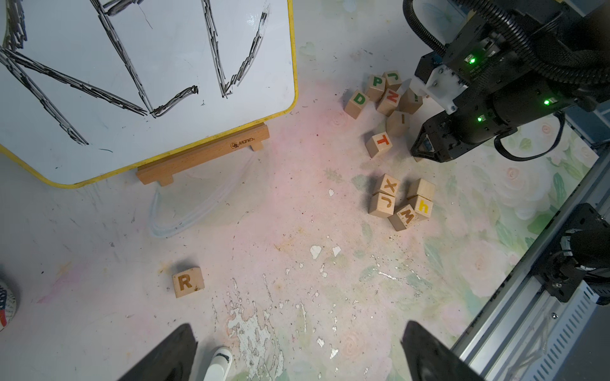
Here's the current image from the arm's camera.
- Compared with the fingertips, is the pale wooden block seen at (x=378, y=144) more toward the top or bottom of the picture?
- The pale wooden block seen at (x=378, y=144) is nearer the top of the picture than the fingertips.
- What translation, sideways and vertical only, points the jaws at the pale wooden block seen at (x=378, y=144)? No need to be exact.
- Aligning the claw with the pale wooden block seen at (x=378, y=144) in the gripper's own frame takes 139 mm to the right and 6 mm up.
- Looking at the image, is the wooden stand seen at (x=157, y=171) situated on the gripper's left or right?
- The wooden stand lies to the gripper's left.
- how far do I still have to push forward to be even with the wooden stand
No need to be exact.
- Only counting the approach direction, the wooden stand is forward of the fingertip plane by 220 mm.
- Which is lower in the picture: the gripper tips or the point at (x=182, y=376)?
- In the picture, the point at (x=182, y=376) appears lower than the gripper tips.
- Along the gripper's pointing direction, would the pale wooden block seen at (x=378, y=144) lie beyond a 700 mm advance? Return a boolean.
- False
